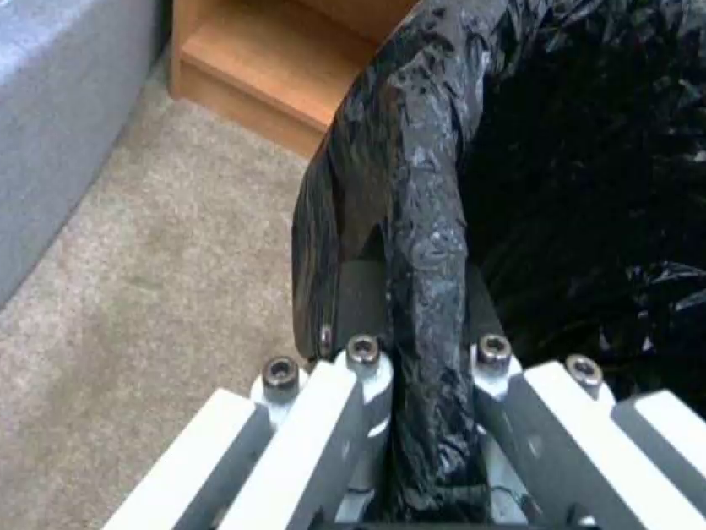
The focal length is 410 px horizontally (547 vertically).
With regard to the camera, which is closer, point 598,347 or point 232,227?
point 598,347

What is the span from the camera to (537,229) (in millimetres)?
215

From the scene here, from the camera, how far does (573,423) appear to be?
0.213 feet

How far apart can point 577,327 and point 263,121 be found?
0.543 meters

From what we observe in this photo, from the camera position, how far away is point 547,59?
153mm

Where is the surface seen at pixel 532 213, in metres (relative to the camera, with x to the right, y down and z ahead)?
(0.093, -0.020, 0.209)

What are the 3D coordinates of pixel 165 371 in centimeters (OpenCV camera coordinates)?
(-19.1, 8.1, 42.6)

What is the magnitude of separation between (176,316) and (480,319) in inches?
16.94

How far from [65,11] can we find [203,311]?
0.256 m

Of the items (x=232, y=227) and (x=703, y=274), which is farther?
(x=232, y=227)

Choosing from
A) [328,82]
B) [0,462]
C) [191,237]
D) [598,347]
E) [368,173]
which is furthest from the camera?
[328,82]

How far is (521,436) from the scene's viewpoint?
0.251ft

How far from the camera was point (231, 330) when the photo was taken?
1.561 feet

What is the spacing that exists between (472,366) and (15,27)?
43.4 cm

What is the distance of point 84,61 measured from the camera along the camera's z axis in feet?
1.413

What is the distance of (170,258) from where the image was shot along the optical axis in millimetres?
496

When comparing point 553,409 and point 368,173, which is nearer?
point 553,409

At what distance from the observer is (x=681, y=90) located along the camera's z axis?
169 millimetres

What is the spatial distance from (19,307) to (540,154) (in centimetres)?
47.4

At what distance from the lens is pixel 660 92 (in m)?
0.171

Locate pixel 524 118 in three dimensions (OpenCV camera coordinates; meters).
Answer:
(0.072, -0.046, 0.169)

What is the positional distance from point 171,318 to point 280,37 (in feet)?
1.455

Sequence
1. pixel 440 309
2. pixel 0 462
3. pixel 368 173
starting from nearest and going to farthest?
pixel 440 309, pixel 368 173, pixel 0 462
